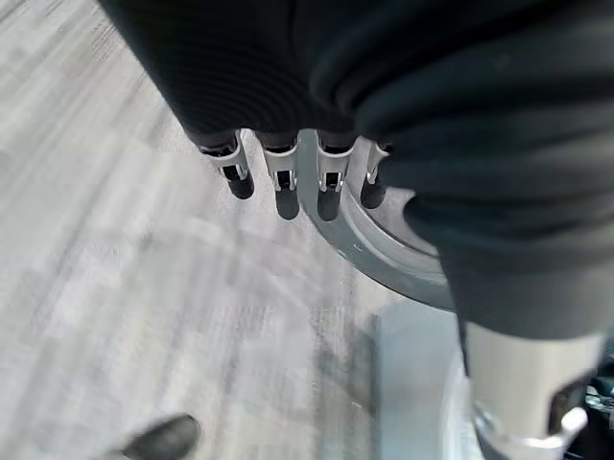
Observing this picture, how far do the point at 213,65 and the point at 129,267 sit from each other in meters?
0.514

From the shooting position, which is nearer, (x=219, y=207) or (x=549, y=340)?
(x=549, y=340)

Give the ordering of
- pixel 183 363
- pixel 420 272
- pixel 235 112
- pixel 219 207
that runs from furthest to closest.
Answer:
pixel 219 207 > pixel 183 363 > pixel 420 272 > pixel 235 112

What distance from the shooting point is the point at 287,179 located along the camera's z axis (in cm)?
16.1

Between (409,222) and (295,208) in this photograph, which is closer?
(409,222)

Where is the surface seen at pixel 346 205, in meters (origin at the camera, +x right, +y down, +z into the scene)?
(0.036, -0.047, 0.325)

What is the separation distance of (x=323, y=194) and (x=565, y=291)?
129 mm

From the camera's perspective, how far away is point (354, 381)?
0.573m

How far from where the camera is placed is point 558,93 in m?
0.044

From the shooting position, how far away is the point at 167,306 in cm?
49.4

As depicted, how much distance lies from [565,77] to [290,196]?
0.466ft

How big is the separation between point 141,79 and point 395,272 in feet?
2.143

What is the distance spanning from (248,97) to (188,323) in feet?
1.602

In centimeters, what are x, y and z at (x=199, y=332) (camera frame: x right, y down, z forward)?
(-19.0, 13.9, 49.7)

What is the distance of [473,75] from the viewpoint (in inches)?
1.82

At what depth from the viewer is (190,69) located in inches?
2.68

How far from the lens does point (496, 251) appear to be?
6.1 cm

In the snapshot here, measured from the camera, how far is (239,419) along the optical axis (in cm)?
47.3

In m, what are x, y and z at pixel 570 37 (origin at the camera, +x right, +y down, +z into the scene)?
(0.034, -0.028, 0.039)

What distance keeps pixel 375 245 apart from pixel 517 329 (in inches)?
10.92

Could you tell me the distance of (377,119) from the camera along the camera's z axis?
0.062m

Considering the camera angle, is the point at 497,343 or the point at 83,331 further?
the point at 83,331

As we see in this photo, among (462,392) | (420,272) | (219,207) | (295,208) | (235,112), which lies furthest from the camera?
(219,207)
